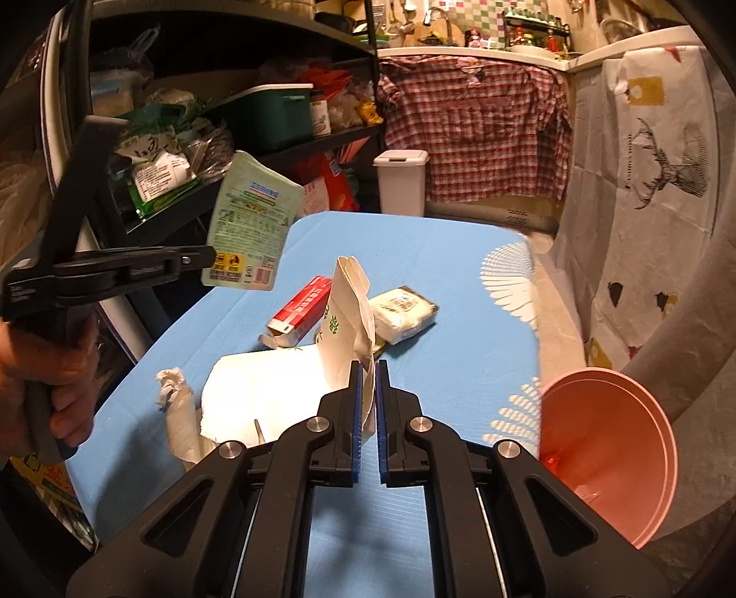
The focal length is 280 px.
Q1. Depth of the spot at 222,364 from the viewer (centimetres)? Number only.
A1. 16.9

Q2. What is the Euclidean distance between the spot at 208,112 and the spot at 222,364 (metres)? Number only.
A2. 0.654

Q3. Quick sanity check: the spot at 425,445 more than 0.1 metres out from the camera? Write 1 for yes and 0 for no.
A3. 0

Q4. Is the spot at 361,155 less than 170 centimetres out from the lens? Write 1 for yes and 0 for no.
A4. 1

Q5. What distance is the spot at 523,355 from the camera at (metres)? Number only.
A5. 0.263

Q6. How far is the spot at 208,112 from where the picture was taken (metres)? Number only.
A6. 0.484

